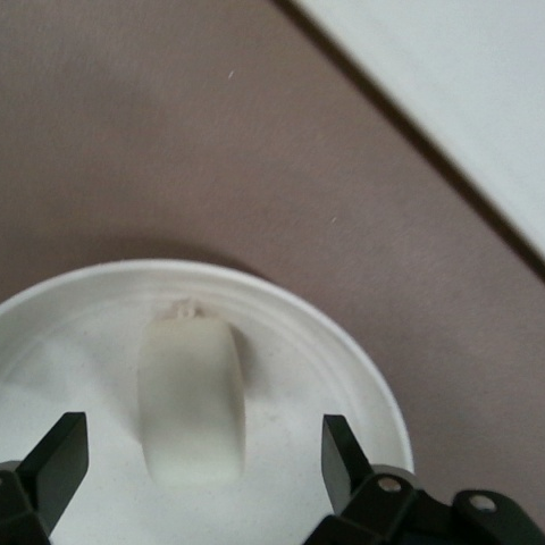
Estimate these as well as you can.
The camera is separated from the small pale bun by 164 mm.
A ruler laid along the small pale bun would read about 73 mm.
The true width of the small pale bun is 41 mm.
